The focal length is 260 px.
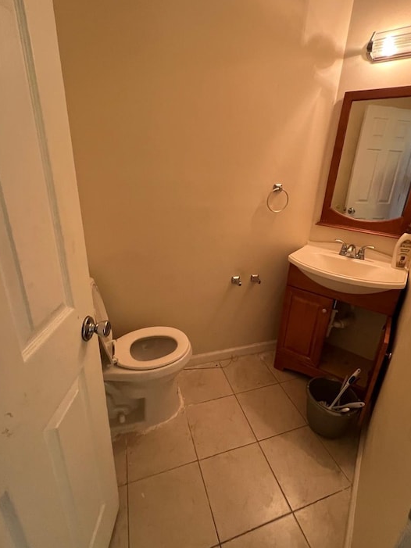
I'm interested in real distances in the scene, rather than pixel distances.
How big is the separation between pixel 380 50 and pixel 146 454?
2.43 meters

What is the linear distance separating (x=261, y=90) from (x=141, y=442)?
1982mm

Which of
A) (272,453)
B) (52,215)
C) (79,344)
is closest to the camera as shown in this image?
(52,215)

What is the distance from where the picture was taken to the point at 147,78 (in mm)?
1219

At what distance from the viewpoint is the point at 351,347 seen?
1.89 meters

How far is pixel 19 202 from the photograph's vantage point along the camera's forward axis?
48 cm

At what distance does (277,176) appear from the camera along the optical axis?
5.18ft

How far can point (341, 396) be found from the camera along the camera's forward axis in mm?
1437

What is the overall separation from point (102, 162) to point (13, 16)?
87cm

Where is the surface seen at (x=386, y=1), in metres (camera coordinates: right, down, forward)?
(0.94, -1.41, 1.27)

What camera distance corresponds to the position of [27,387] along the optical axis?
1.69 ft

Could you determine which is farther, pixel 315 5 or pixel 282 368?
pixel 282 368

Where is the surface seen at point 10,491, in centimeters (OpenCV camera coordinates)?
(-33, 37, 48)

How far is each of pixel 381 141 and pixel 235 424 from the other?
1851mm

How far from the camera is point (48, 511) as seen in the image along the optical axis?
61 centimetres

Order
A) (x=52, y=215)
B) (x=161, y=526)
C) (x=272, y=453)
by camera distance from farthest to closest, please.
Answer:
(x=272, y=453) → (x=161, y=526) → (x=52, y=215)

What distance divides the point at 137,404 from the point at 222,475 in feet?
1.83

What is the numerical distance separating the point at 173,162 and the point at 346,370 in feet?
5.59

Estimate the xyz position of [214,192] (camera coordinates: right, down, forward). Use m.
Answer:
(0.06, -0.48, 1.52)

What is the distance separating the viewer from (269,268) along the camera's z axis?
6.00 ft

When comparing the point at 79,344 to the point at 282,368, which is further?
the point at 282,368

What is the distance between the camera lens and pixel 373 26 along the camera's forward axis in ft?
4.35
